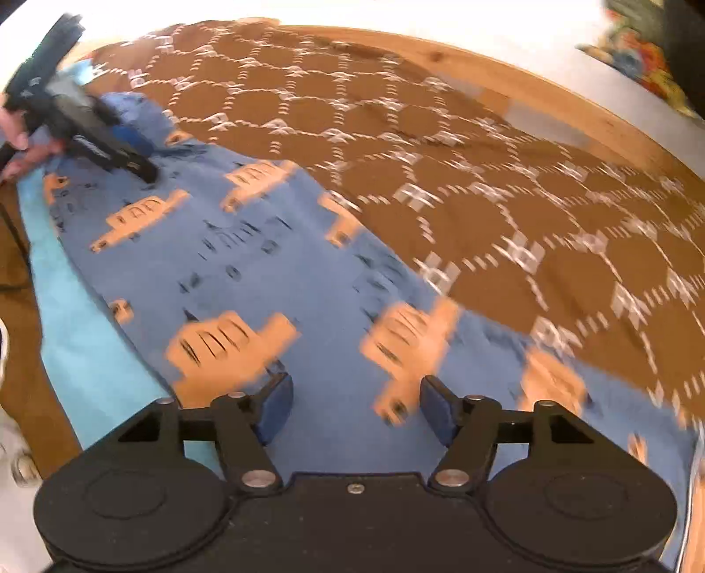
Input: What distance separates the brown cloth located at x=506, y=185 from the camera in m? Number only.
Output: 0.285
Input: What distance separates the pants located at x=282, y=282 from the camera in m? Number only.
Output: 0.212
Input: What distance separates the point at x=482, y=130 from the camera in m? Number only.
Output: 0.387
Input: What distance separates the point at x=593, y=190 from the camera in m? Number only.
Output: 0.286
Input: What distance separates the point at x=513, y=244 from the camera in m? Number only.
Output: 0.238
